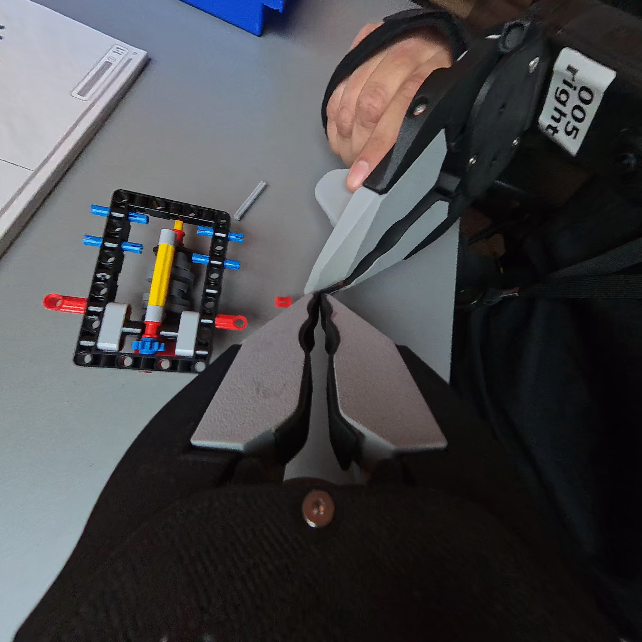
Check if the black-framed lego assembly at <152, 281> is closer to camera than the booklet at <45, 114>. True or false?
True.

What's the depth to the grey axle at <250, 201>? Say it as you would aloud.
Nineteen centimetres.

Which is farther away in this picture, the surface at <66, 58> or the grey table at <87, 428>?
The surface at <66, 58>.

